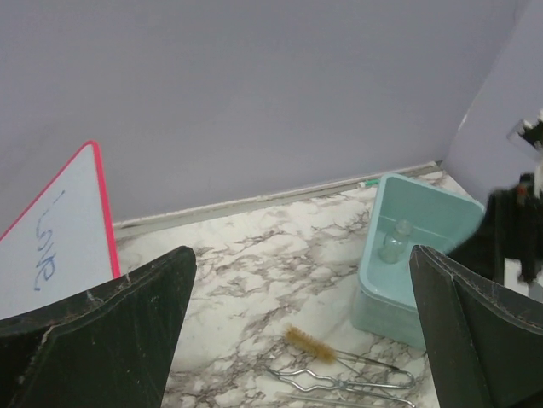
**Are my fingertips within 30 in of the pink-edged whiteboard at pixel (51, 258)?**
yes

